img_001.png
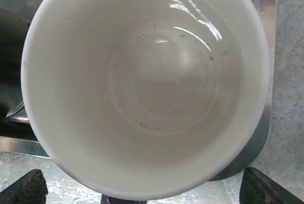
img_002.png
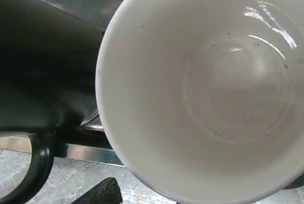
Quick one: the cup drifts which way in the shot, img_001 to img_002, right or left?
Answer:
right
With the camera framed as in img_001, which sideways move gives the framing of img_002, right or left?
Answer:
left
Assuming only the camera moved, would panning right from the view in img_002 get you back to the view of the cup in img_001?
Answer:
yes
